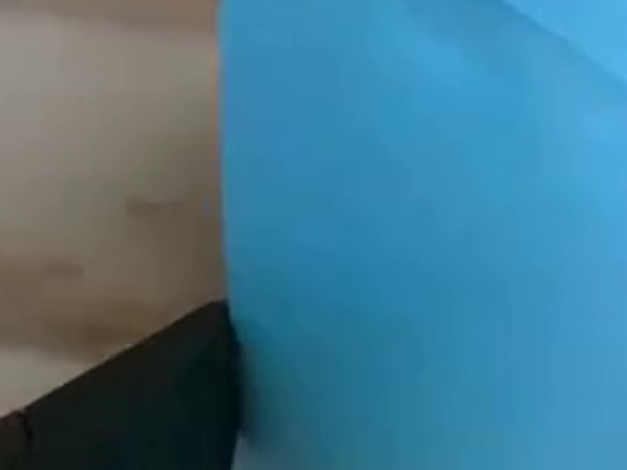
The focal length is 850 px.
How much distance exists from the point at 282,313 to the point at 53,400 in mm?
25

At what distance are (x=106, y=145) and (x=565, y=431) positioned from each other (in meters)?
0.07

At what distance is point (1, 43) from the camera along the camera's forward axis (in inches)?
4.30

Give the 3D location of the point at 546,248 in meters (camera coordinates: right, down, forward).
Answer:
(0.022, 0.001, 0.079)

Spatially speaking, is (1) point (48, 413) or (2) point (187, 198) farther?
(2) point (187, 198)

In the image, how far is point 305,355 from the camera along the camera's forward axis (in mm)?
93

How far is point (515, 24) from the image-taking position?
74mm

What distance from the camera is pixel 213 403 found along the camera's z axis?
0.315 ft

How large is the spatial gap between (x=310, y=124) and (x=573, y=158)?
26mm

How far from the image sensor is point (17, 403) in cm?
12.0

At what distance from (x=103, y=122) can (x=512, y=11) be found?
2.23 inches

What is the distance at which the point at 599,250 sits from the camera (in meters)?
0.08

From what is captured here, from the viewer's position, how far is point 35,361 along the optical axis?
0.12 metres

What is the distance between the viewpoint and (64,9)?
0.352 feet

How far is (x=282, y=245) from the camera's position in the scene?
3.65 inches

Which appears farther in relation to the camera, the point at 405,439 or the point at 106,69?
the point at 106,69

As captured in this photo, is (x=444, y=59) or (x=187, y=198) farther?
(x=187, y=198)

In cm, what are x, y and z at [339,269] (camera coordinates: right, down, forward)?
(0.3, 0.3, 8.8)

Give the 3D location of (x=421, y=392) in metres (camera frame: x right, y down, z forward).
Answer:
(0.011, 0.016, 0.086)

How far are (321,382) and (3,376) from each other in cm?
4.9

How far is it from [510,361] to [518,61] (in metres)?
0.03
